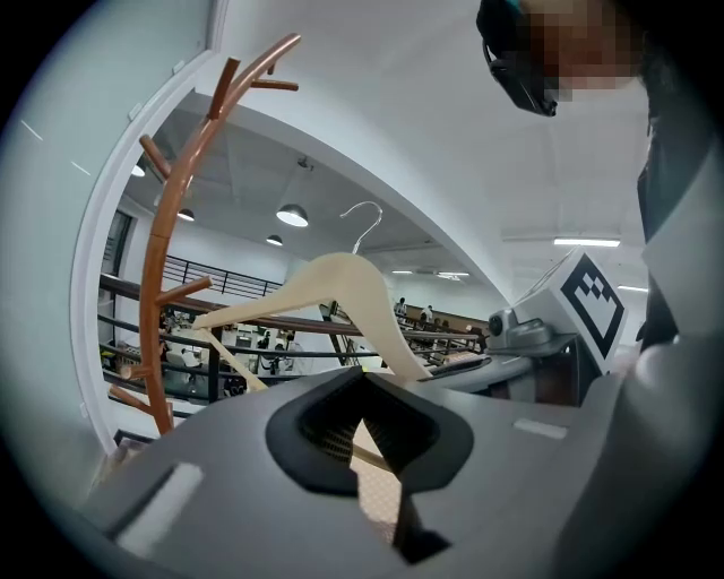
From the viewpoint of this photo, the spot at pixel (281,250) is 664 centimeters away.
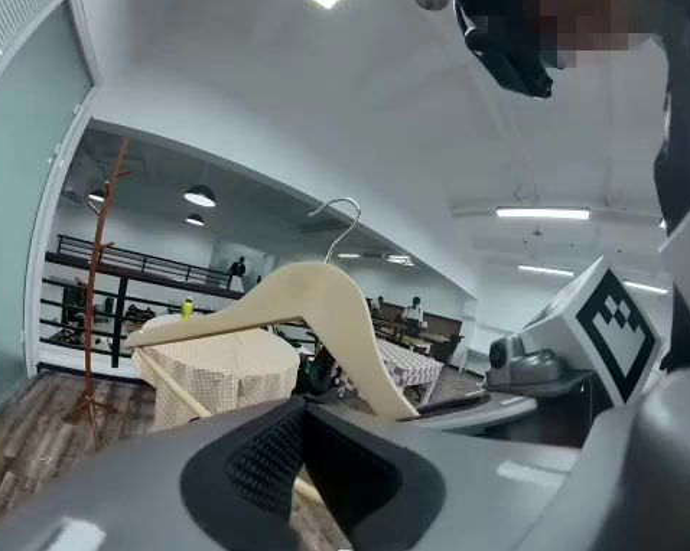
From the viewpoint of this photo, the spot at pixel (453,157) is 323 centimeters away.
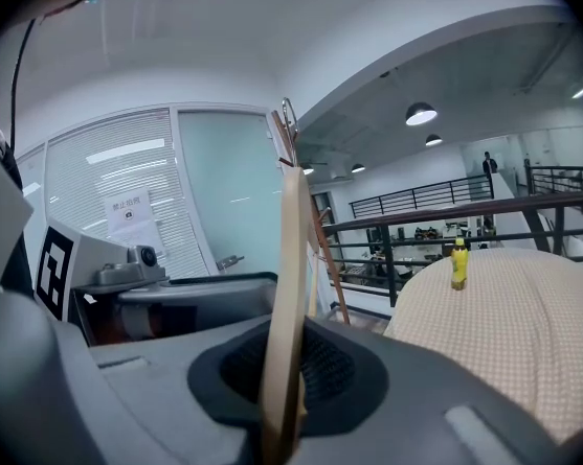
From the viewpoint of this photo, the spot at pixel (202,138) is 115 centimeters away.
